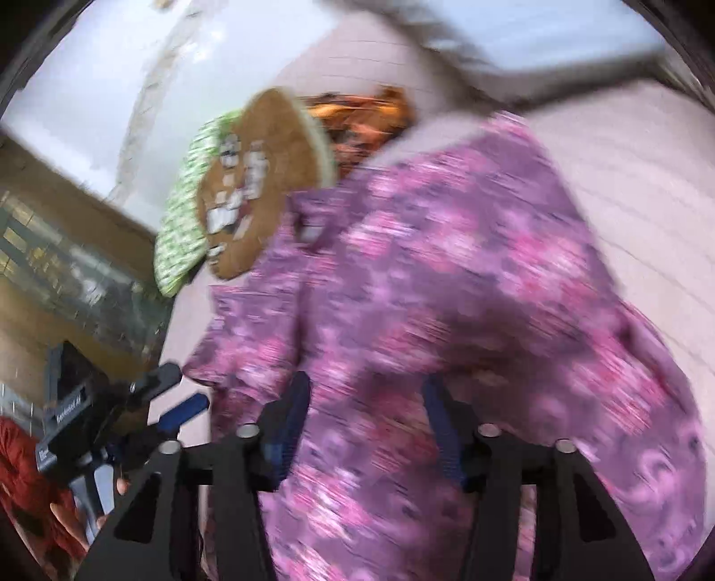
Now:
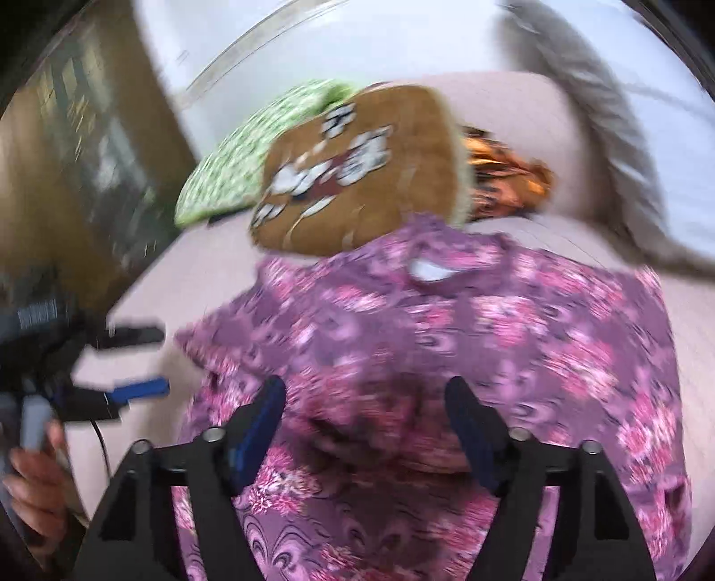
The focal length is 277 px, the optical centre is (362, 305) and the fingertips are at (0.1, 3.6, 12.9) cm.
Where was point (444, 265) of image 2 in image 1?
[319, 222]
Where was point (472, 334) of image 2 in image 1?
[348, 263]
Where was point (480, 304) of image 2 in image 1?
[349, 236]
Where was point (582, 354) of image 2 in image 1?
[445, 230]
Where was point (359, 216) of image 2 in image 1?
[272, 218]
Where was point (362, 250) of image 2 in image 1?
[273, 243]
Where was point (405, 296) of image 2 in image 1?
[305, 260]
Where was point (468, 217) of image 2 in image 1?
[343, 169]
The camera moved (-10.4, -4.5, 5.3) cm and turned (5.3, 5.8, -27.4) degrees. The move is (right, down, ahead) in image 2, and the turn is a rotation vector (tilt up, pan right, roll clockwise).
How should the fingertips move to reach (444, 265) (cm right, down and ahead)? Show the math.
Same point in image 1: (319, 222)
Lens distortion: small
Corrected for the turn = (319, 222) rotated by (-5.3, -5.8, 27.4) degrees = (329, 231)
Parallax in x = 329 - 444 = -115 px
Pixels from centre = 329 - 362 = -33 px
Depth = (focal length * move right - pixels from centre * move ahead) / parallax = (277 * (-10.4) - (-33) * 5.3) / (-115) = (-2880.8 - (-174.9)) / (-115) = -2705.9 / (-115) = 23.5 cm
Right of the camera ~ 7.3 cm
Down from the camera ~ -3.6 cm
Offset = (right, down, depth) - fingertips = (7.3, -3.6, 23.5) - (0.1, 3.6, 12.9) = (7.2, -7.2, 10.6) cm
Between the fingers? no
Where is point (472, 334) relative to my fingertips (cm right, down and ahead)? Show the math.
Same point in image 1: (348, 263)
Lens distortion: small
Corrected for the turn = (348, 263) rotated by (-5.3, -5.8, 27.4) degrees = (336, 280)
Parallax in x = 336 - 472 = -136 px
Pixels from centre = 336 - 362 = -26 px
Depth = (focal length * move right - pixels from centre * move ahead) / parallax = (277 * (-10.4) - (-26) * 5.3) / (-136) = (-2880.8 - (-137.8)) / (-136) = -2743 / (-136) = 20.2 cm
Right of the camera ~ 8.5 cm
Down from the camera ~ 2.2 cm
Offset = (right, down, depth) - fingertips = (8.5, 2.2, 20.2) - (0.1, 3.6, 12.9) = (8.4, -1.4, 7.3) cm
Between the fingers? no
